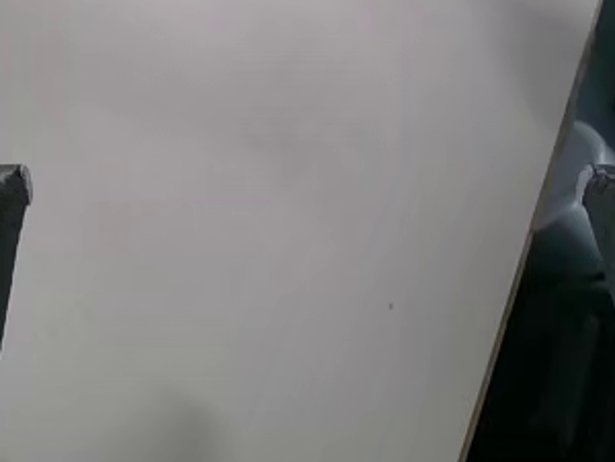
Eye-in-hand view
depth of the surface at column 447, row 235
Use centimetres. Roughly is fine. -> 17
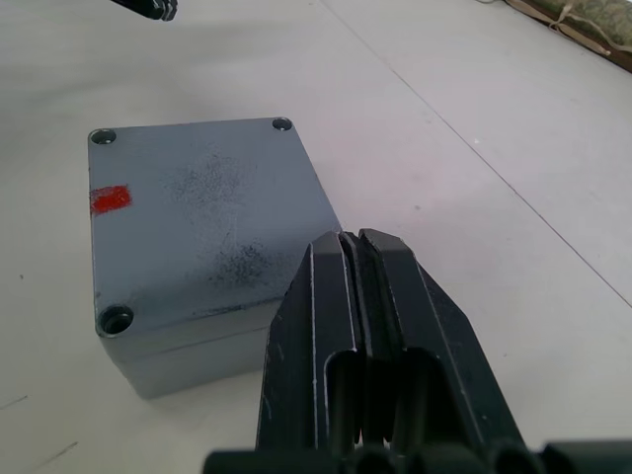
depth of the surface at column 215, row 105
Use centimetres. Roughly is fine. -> 22
